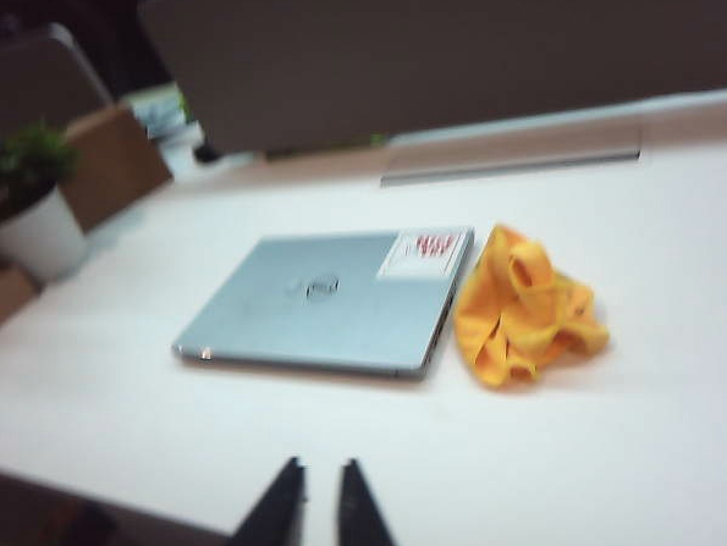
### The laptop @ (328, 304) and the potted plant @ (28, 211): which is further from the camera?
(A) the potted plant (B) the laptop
A

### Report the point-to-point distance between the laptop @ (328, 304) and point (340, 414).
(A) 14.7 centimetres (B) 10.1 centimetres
A

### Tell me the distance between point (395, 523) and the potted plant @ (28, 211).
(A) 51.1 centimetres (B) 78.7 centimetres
B

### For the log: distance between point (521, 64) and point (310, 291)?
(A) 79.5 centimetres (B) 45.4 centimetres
B

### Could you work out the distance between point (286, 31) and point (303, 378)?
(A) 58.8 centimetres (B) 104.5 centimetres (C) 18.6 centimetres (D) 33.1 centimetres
A

